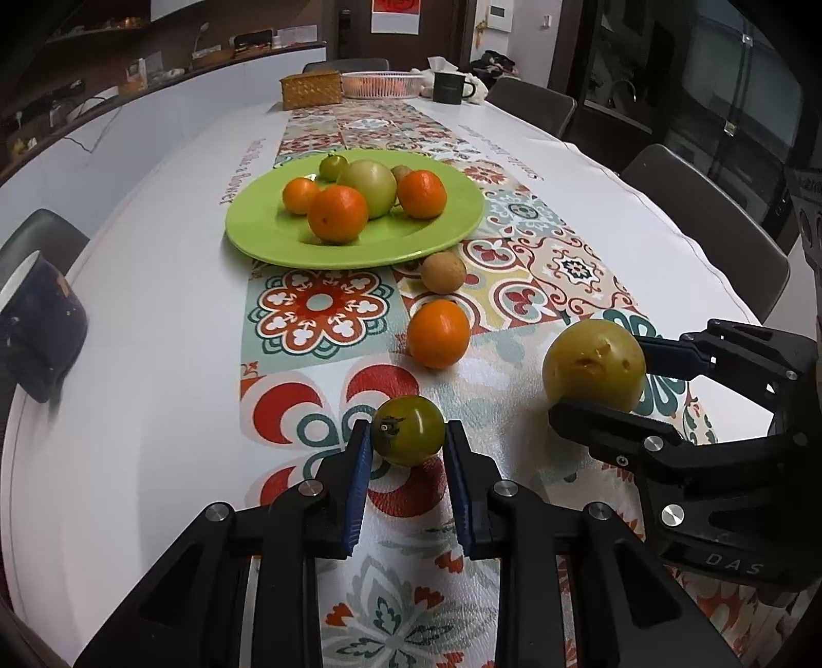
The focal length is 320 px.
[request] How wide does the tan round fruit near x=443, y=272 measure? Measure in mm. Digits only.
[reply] 27
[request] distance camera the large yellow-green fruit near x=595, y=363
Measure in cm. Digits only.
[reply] 10.7
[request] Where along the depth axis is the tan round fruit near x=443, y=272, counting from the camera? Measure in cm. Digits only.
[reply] 17.7
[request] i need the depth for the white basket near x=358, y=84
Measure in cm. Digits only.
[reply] 64.0
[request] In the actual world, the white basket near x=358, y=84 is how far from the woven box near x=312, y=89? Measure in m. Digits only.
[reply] 0.144
